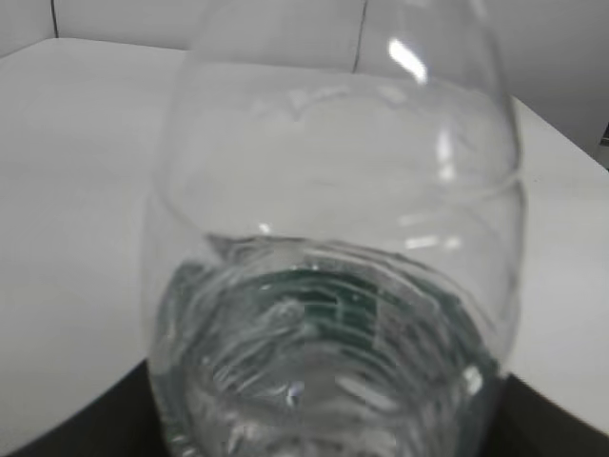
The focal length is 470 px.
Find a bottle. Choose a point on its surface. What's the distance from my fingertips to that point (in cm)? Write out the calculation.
Where the fingertips would meet: at (315, 351), depth ≈ 12.0 cm
Bottle: at (265, 200), depth ≈ 32.9 cm
Forward = object depth − fingertip depth = 32.9 − 12.0 = 20.9 cm
Right of the fingertips ≈ -3.1 cm
Down from the fingertips ≈ -4.4 cm
Straight-line distance = √(forward² + right² + down²) = √(20.9² + (-3.1)² + (-4.4)²) = 21.6 cm
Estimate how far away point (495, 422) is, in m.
0.076
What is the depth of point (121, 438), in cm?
7.0
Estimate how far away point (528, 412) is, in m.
0.077
